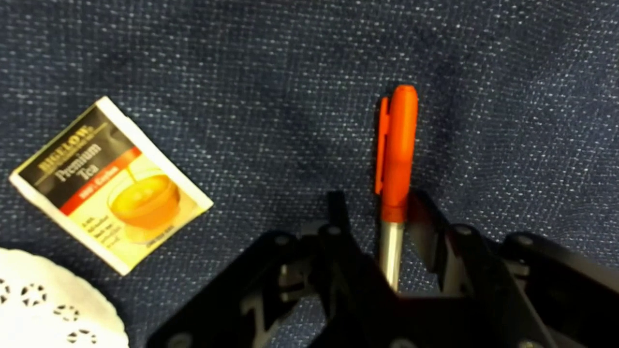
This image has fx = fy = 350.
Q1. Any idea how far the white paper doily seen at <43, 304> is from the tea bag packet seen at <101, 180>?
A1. 2.7 inches

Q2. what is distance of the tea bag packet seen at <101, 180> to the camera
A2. 6.0 inches

